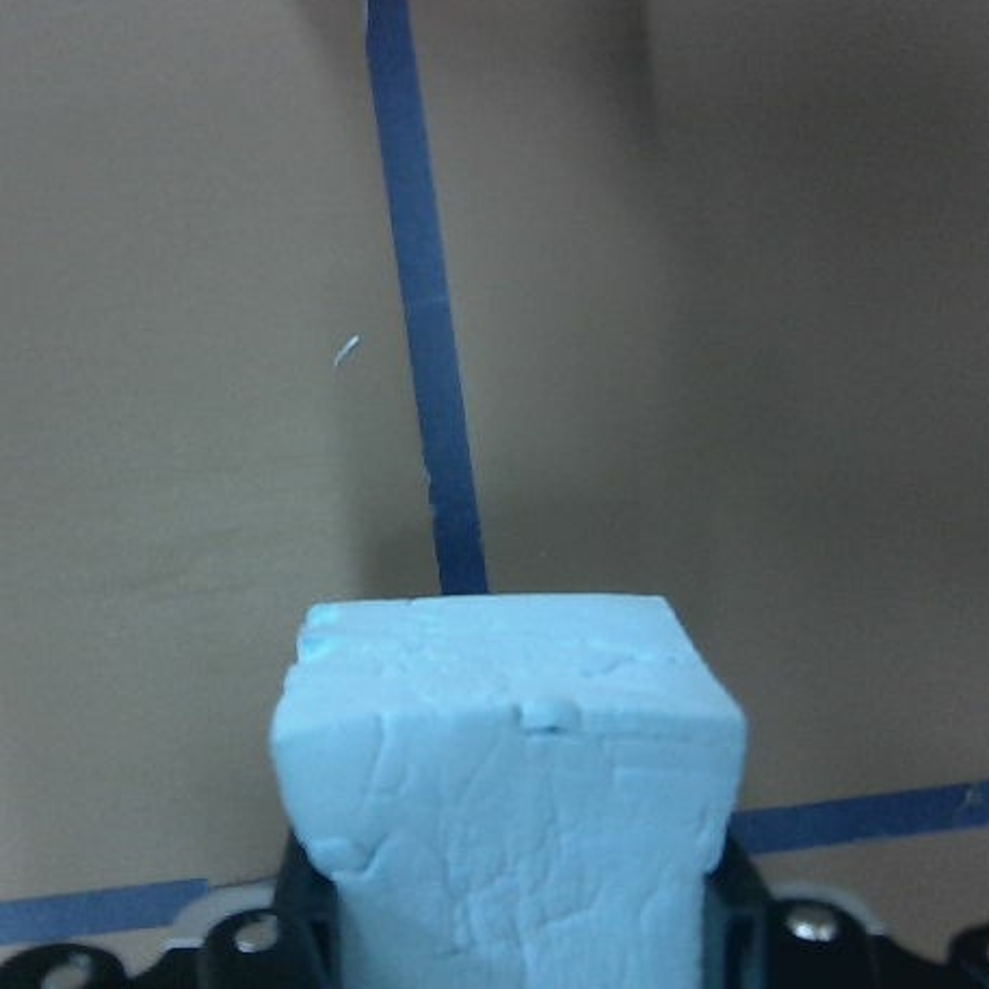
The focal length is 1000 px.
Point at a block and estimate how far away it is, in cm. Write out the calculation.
Position in the image: (509, 771)
Opposite edges: (282, 792), (734, 792)
Span in pixels = 734 - 282 = 452 px
True span ≈ 6.2 cm
Depth = focal length * true span / span in pixels = 1000 * 6.2 / 452 = 13.7 cm
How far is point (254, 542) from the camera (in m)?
0.23
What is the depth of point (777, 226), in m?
0.22
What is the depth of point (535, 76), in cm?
21.9
